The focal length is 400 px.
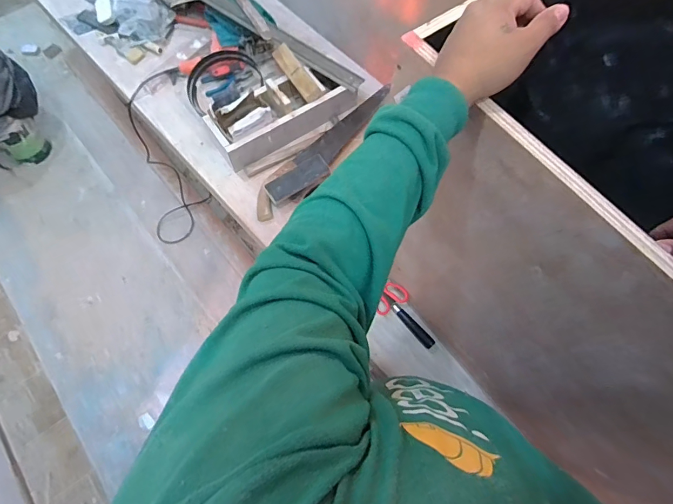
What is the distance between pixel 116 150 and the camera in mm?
1659

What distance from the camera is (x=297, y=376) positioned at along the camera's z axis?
220mm

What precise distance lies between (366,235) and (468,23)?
0.750ft

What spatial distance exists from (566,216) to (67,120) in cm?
196.9

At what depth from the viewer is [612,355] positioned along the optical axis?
1.539ft

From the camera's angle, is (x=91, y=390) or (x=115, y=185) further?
(x=115, y=185)

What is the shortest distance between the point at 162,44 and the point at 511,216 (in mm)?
1204

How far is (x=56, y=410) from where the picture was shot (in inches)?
52.68

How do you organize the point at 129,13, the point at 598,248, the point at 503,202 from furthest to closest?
the point at 129,13 > the point at 503,202 > the point at 598,248

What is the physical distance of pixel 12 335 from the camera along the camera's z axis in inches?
55.90

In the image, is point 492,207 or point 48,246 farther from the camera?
point 48,246

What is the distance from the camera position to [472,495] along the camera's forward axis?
7.91 inches

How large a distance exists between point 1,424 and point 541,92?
1809 mm

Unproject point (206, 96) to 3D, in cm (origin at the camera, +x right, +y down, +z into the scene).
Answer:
(-38.1, -45.7, 117.8)

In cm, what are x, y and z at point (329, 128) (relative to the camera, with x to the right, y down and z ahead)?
(-2.1, -35.1, 114.1)

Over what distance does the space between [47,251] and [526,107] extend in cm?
169.4

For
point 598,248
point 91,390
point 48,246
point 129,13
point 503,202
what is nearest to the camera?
point 598,248

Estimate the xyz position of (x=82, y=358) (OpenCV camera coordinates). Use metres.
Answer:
(-0.891, 0.374, 1.407)

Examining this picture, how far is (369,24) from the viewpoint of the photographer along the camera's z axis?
1.227m

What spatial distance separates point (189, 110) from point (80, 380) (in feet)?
3.243

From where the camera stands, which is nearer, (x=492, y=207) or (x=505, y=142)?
(x=505, y=142)

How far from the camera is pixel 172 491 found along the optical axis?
15.6 cm

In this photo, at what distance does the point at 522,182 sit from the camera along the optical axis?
0.432 meters
